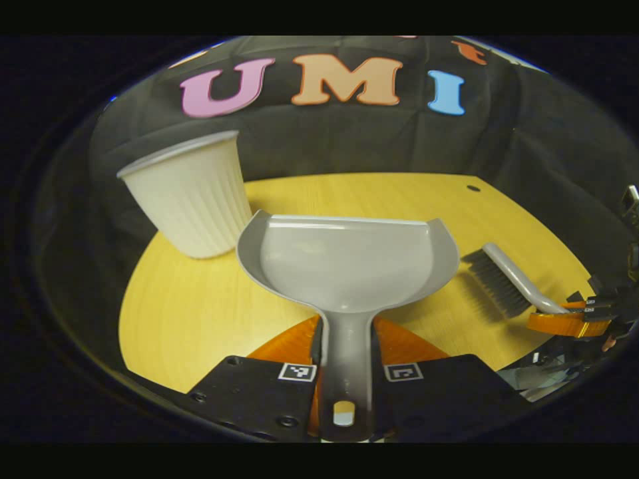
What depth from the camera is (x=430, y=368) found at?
0.059 meters

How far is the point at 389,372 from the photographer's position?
0.063 meters

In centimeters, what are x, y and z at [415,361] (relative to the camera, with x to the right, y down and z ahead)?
(4.1, 6.4, 7.4)

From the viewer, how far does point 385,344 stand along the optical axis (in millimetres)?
93

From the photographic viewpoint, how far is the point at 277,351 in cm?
9.0

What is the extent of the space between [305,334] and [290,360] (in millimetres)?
27

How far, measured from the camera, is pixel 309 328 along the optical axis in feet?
0.382

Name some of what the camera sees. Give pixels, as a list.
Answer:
- white ribbed garbage bin (190, 196)
- yellow desktop (190, 320)
- broom (504, 279)
- grey dustpan (347, 263)

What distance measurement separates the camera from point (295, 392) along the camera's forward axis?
0.054 meters

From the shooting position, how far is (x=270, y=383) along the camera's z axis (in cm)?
5.8

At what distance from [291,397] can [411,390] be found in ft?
0.134

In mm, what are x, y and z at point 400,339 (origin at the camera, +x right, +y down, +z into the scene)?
(42, 62, 96)

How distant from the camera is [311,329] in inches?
4.52
